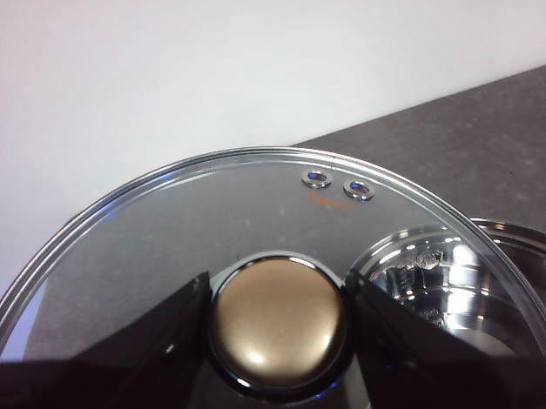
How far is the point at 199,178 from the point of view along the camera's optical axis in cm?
21.1

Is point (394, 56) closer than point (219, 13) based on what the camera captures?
No

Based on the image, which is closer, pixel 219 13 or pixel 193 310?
pixel 193 310

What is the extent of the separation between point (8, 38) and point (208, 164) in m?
0.57

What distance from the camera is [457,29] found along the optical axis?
796mm

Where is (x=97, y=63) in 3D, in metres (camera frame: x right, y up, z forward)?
(-0.286, 0.232, 0.655)

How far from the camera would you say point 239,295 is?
112 millimetres

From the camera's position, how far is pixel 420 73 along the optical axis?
0.83m

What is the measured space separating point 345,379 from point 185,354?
1.96 inches

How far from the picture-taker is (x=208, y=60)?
2.312ft

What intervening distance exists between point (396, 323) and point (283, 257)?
0.04 m

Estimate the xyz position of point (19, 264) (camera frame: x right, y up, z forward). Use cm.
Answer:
(-53.3, -12.8, 84.4)

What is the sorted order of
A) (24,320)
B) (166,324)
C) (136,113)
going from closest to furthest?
(166,324) < (24,320) < (136,113)

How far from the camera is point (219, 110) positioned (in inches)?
30.31

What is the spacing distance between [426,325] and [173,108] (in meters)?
0.71

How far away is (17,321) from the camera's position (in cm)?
16.9

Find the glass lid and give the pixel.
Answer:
(168, 231)

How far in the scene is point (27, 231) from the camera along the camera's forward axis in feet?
2.67
